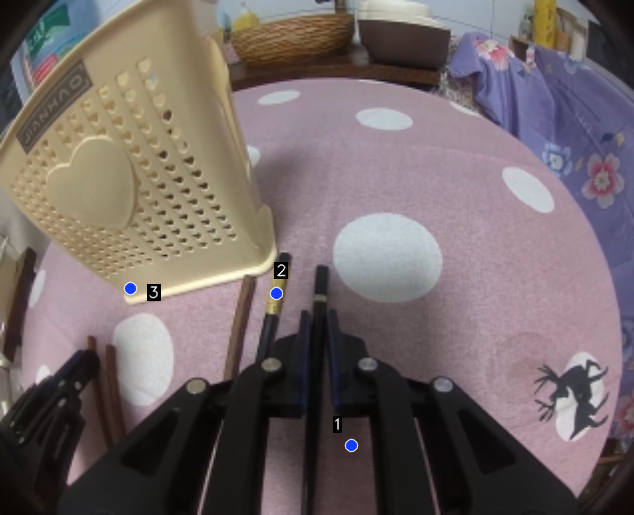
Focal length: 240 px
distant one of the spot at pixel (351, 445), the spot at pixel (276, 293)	The spot at pixel (276, 293).
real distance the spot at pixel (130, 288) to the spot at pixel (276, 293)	0.111 meters.
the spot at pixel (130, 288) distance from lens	0.137 meters.
